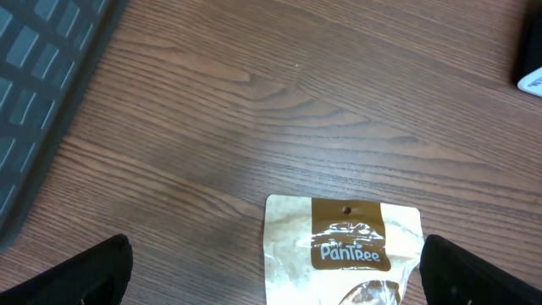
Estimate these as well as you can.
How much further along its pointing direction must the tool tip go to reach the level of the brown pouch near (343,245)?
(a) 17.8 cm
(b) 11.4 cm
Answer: b
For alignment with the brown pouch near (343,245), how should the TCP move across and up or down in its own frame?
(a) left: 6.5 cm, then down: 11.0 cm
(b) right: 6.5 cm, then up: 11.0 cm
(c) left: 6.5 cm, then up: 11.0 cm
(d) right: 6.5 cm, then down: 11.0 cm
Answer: d
